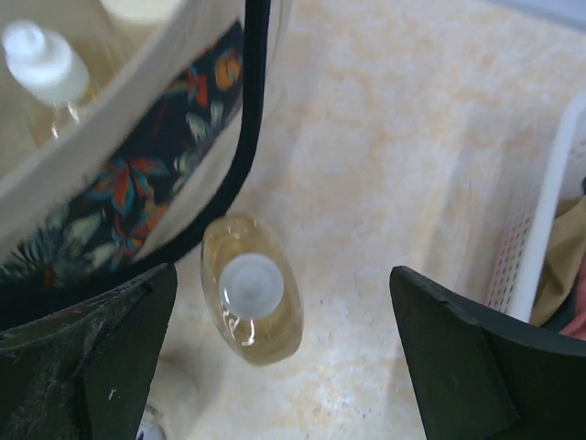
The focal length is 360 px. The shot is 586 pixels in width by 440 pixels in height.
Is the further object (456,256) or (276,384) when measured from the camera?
(456,256)

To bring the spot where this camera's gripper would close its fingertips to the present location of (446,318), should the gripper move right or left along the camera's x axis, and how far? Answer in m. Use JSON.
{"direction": "right", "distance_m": 0.045}

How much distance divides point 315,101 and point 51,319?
1.113 ft

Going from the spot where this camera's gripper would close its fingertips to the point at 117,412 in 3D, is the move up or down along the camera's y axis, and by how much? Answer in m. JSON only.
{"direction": "down", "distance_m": 0.035}

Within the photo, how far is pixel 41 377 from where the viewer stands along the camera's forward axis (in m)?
0.07

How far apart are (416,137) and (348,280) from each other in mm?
172

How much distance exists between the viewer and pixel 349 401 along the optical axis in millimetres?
328

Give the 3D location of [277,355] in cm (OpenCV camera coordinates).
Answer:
(-0.8, 7.2, 19.5)

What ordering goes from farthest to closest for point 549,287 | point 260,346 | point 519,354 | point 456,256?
1. point 456,256
2. point 549,287
3. point 260,346
4. point 519,354

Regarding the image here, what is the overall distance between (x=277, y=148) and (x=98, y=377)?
30.0cm

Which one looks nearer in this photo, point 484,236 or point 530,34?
point 484,236

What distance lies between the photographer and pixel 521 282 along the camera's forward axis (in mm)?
256

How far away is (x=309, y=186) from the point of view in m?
0.36

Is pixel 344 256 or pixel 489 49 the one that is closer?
pixel 344 256

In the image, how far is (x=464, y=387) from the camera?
87 millimetres

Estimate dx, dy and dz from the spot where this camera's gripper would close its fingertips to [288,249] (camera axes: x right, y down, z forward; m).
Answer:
(0.000, 0.006, 0.200)

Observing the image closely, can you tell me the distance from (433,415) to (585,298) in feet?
0.73

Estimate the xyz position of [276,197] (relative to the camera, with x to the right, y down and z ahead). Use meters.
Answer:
(-0.017, -0.025, 0.357)

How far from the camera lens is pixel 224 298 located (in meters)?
0.17

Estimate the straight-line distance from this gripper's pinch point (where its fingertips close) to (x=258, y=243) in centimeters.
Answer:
5.2

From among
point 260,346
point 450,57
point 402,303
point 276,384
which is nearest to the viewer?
point 402,303

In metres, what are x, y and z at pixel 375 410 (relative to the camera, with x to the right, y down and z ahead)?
(0.077, 0.172, 0.328)

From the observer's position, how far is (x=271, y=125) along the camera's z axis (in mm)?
371

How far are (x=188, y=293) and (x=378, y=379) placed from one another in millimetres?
195

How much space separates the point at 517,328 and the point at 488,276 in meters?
0.32

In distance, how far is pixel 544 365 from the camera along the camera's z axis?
0.06 metres

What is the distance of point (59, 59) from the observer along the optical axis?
17.1 cm
